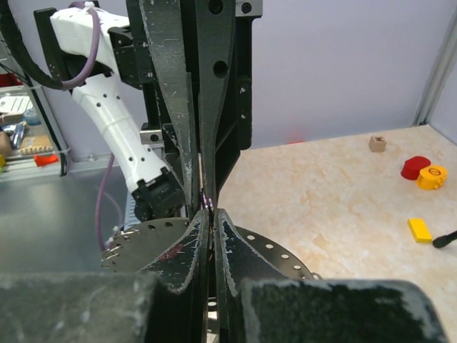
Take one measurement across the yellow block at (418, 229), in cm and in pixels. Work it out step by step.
True span ≈ 4.8 cm
Edge pixels: (413, 219), (425, 242)
Apparent span = √((425 - 413)² + (242 - 219)²) = 26 px
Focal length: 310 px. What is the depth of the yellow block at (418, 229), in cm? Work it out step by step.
Distance from the camera = focal length · true span / apparent span = 310 · 4.8 / 26 = 57.2 cm
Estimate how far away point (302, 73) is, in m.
0.777
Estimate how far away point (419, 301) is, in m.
0.032
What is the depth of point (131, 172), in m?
0.503
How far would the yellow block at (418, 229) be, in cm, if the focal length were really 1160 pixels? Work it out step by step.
Distance from the camera = focal length · true span / apparent span = 1160 · 4.8 / 26 = 214.2 cm
